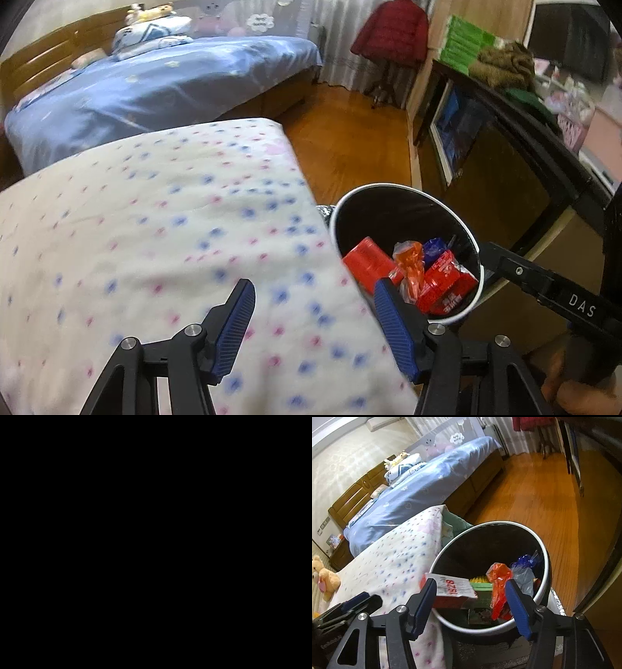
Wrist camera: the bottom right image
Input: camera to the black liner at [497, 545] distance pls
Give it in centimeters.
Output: It's about 28.8 centimeters away.
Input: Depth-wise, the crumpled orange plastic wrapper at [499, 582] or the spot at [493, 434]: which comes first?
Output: The crumpled orange plastic wrapper at [499, 582] is closer.
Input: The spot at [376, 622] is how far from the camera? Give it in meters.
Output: Approximately 0.061 meters.
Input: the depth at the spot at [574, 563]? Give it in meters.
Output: The spot at [574, 563] sits about 0.559 meters away.
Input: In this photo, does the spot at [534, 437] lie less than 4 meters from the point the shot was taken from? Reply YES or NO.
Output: YES
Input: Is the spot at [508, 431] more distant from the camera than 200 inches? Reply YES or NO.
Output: NO
